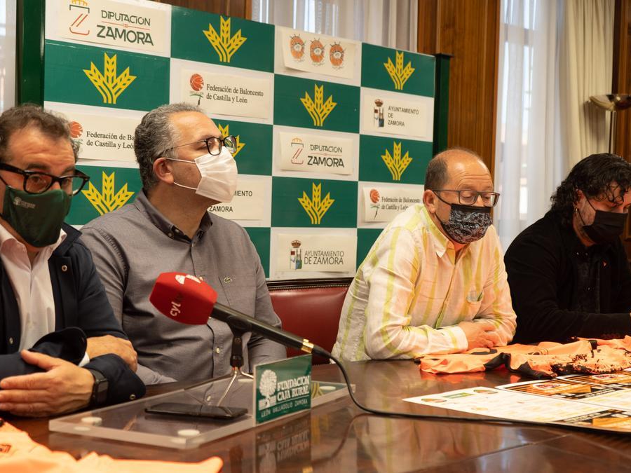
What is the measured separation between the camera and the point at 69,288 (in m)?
1.88

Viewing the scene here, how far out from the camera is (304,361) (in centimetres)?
151

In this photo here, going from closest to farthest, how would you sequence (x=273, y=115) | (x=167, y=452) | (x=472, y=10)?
(x=167, y=452), (x=273, y=115), (x=472, y=10)

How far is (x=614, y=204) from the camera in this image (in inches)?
126

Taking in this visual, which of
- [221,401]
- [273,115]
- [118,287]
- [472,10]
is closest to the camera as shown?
[221,401]

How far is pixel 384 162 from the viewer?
4.67 m

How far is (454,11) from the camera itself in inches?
220

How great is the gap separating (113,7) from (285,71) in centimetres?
101

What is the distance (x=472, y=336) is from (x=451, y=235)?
1.26 feet

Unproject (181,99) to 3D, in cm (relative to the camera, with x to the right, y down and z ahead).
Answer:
(-62, -63, 380)

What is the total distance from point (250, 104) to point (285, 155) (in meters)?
0.33

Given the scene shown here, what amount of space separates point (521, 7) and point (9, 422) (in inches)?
219

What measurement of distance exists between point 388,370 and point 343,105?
2.67 metres

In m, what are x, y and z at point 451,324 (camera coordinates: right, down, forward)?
(0.44, 0.29, 2.73)

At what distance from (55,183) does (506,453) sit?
109 cm

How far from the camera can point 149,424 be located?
4.25 ft

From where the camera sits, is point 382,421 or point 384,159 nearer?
point 382,421

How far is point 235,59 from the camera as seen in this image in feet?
13.1

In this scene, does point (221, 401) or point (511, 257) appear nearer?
point (221, 401)

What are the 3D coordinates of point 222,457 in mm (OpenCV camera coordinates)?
(-133, 317, 1183)

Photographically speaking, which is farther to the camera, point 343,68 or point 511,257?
point 343,68

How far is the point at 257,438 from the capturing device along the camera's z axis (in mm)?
1298

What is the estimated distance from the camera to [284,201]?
4.23 m
